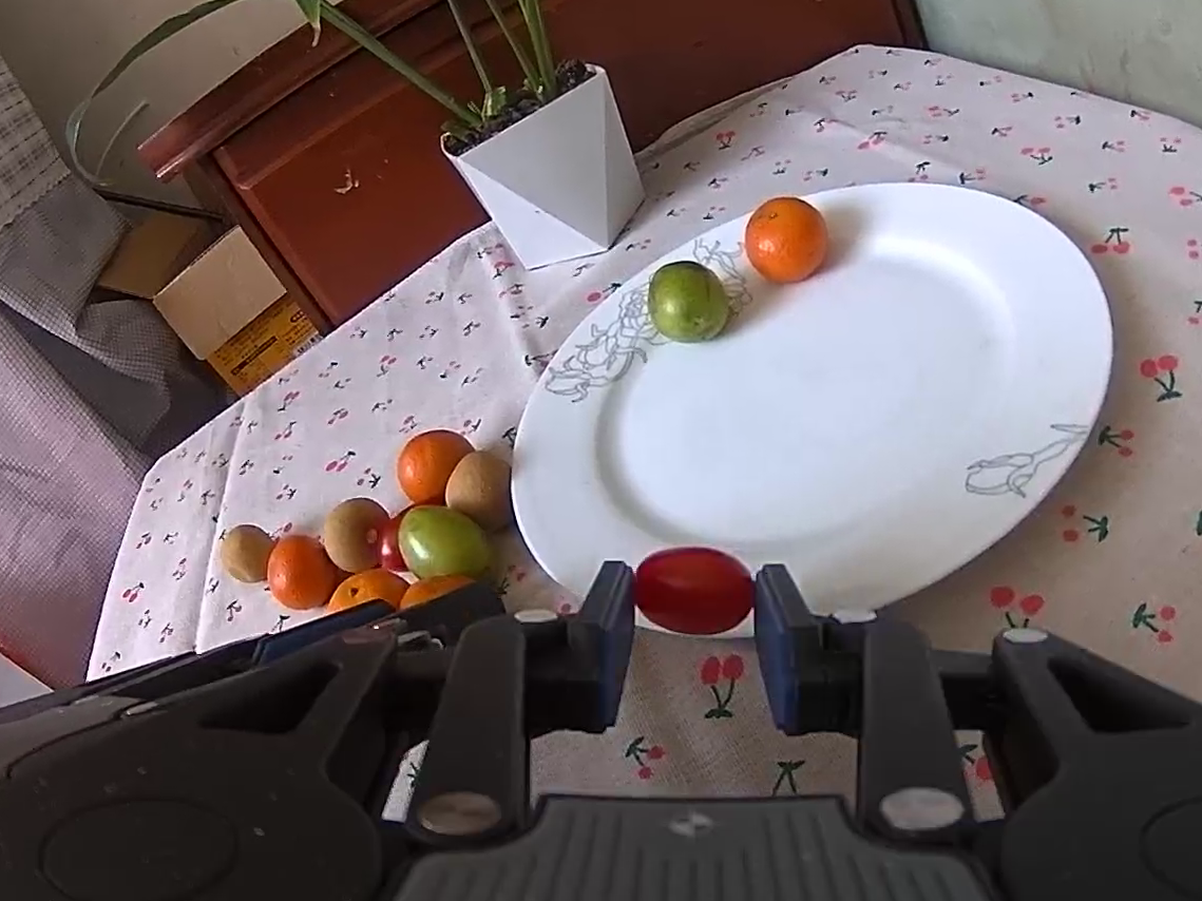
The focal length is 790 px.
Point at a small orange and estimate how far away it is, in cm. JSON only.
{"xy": [785, 237], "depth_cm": 28.9}
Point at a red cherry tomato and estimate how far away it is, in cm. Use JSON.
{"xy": [692, 591], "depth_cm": 13.6}
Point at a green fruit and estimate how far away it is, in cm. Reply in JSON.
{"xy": [687, 301], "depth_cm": 28.4}
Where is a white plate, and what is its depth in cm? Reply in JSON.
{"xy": [1038, 364], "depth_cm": 21.5}
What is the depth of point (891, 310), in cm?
26.9
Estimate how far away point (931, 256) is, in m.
0.279
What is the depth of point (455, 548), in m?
0.246
